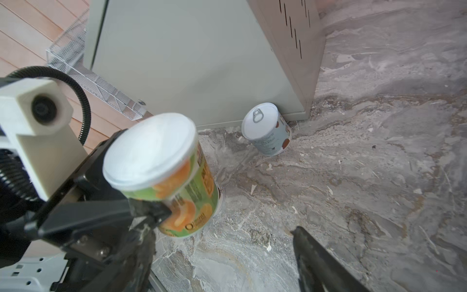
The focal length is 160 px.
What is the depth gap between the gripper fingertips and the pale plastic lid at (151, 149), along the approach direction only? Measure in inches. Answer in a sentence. Counting only the direction the gripper points, the pale plastic lid at (151, 149) is ahead of the jaw tips by 1.6 in.
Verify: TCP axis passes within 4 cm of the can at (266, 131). No.
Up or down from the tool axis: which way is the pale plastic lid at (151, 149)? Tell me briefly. You'd move up.
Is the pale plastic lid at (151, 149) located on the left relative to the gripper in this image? Yes.
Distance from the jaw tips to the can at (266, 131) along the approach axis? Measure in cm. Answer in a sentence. Along where the gripper points, the separation between its tips and the can at (266, 131) is 19.2 cm.
